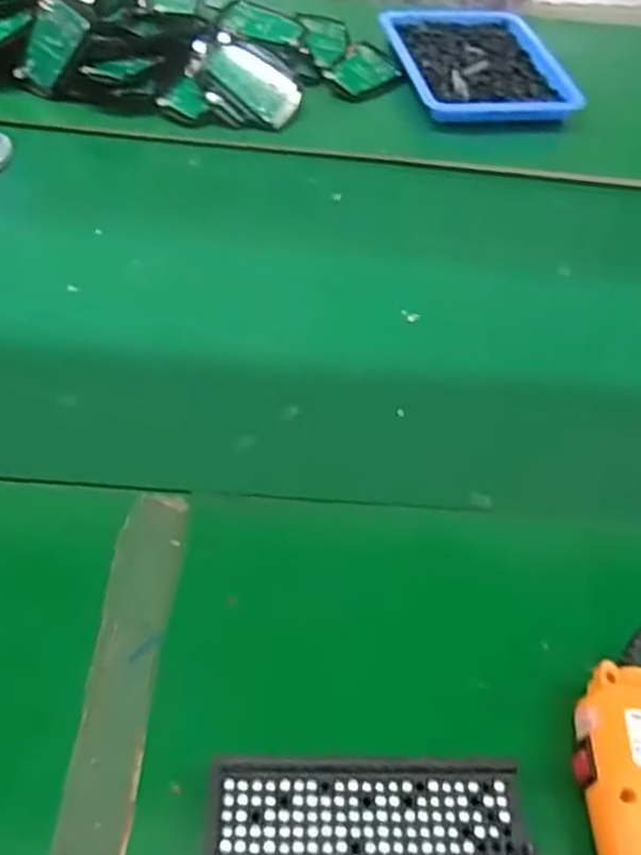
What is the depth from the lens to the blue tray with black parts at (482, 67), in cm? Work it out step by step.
Edge pixels: (380, 15), (584, 105)
Real span parallel to the image plane ≈ 25.2 cm
Span in pixels = sqrt((584 - 380)^2 + (105 - 15)^2) = 223 px
Focal length ≈ 790 px
Depth = focal length * real span / span in pixels = 790 * 25.2 / 223 = 89.3 cm
